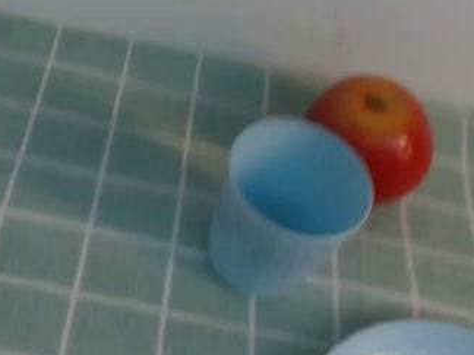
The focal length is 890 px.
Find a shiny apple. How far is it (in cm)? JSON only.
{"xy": [376, 132], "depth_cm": 50.2}
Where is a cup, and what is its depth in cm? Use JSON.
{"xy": [286, 205], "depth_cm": 50.9}
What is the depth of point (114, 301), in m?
0.457
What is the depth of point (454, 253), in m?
0.536
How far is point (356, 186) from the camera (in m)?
0.485
